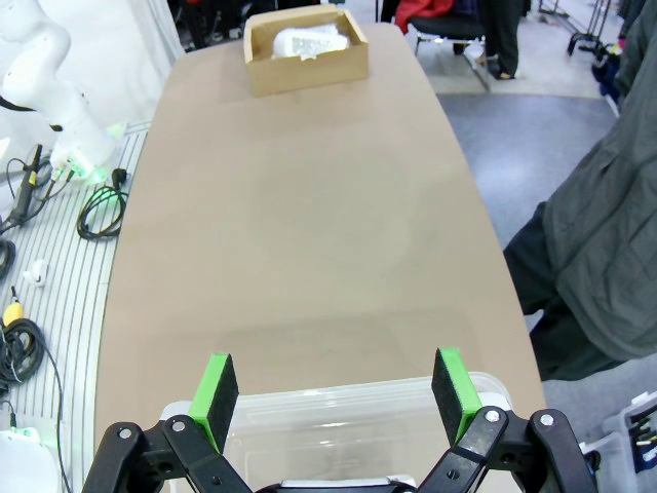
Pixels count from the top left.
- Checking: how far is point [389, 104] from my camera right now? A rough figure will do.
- It's 68 cm away.
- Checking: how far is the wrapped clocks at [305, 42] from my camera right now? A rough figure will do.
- It's 73 cm away.
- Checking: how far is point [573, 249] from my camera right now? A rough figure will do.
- It's 51 cm away.
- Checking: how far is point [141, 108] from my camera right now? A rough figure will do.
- It's 188 cm away.
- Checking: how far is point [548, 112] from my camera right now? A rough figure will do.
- It's 201 cm away.
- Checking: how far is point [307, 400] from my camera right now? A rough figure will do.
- It's 33 cm away.
